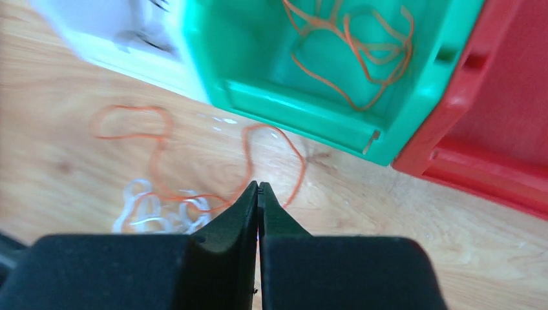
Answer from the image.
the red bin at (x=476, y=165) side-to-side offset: Right 11 centimetres
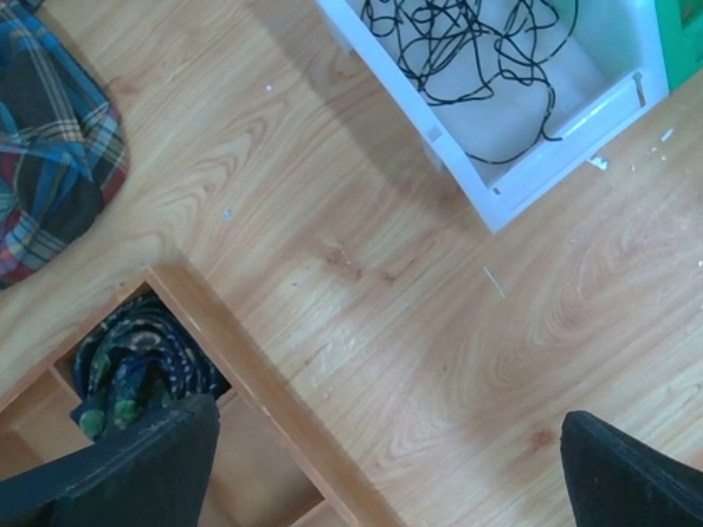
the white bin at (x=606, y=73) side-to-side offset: Right 12 centimetres
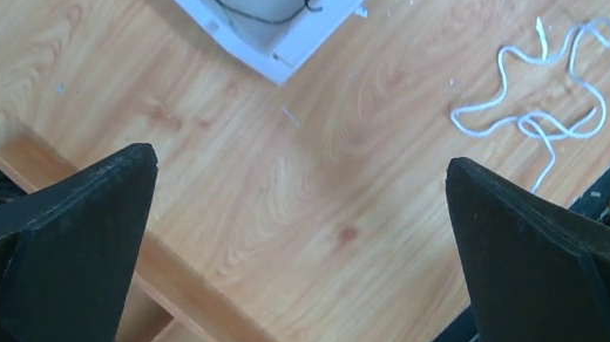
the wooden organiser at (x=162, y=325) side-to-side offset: Left 10 centimetres
